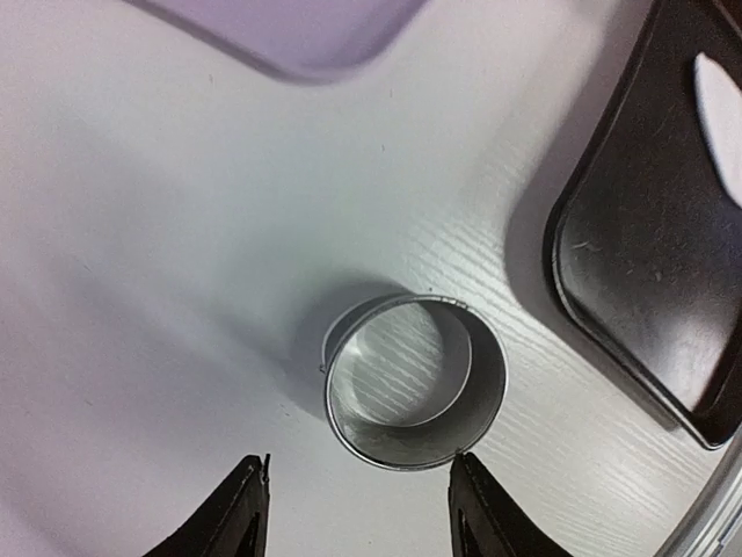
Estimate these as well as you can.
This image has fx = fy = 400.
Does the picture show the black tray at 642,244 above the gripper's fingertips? Yes.
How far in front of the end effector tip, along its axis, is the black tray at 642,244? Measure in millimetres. About 111 millimetres.
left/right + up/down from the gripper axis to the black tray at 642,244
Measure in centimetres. You'd move 16.0 centimetres right and 2.3 centimetres up.
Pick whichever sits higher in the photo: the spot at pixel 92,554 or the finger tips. The finger tips are higher in the photo.
